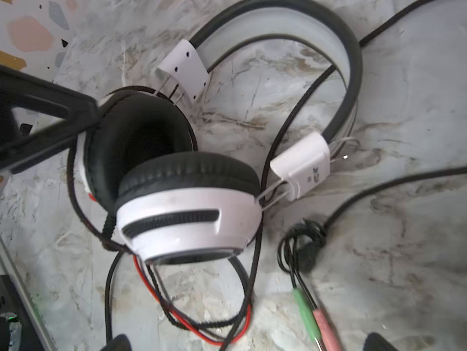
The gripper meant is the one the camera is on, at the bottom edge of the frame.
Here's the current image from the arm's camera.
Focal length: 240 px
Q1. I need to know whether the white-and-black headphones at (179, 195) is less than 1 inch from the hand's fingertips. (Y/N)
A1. N

